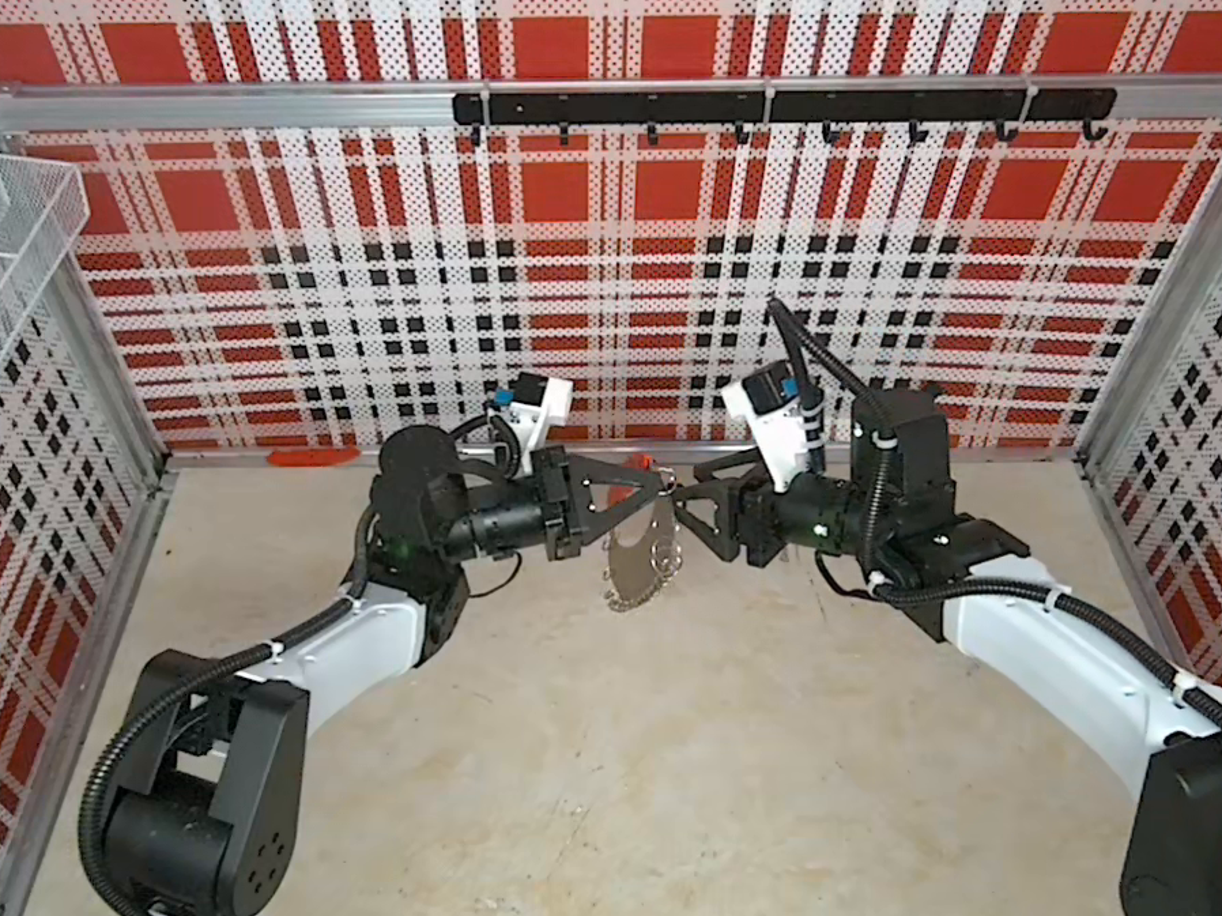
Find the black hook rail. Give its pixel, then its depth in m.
(1009, 108), 0.905 m
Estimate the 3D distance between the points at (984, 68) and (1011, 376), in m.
0.399
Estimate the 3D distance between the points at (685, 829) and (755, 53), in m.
0.718
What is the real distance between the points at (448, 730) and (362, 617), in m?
0.364
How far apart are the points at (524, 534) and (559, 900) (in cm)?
34.2
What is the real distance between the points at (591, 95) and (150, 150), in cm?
43.4
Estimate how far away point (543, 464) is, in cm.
76.1
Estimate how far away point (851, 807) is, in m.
0.951
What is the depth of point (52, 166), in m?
0.911
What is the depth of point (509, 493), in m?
0.780
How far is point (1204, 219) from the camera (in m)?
1.020
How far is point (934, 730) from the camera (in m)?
0.998
